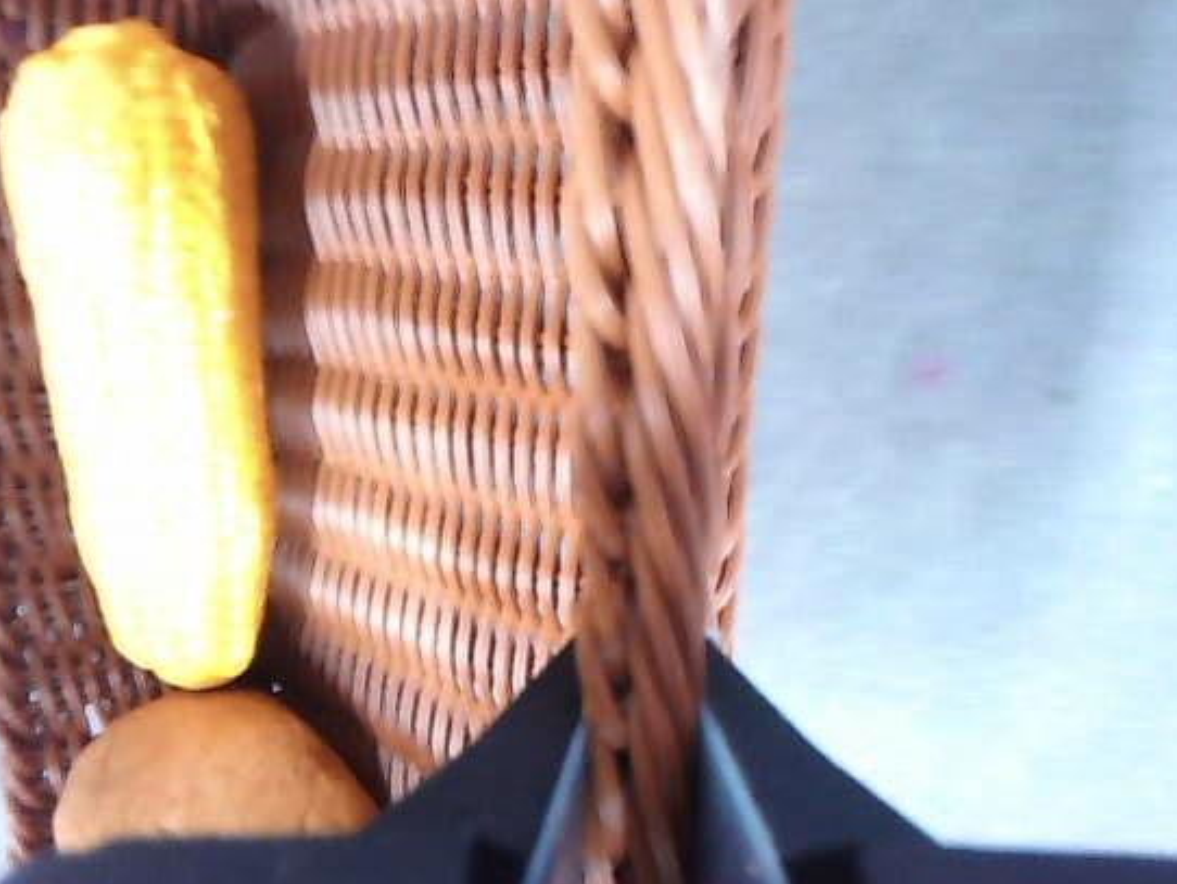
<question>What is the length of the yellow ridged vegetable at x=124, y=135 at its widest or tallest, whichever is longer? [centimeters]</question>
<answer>13.9 centimeters</answer>
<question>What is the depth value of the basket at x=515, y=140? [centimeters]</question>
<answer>17.2 centimeters</answer>
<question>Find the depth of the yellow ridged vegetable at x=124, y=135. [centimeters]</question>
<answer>18.7 centimeters</answer>
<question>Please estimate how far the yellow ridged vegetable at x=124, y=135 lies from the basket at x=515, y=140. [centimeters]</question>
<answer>7.8 centimeters</answer>
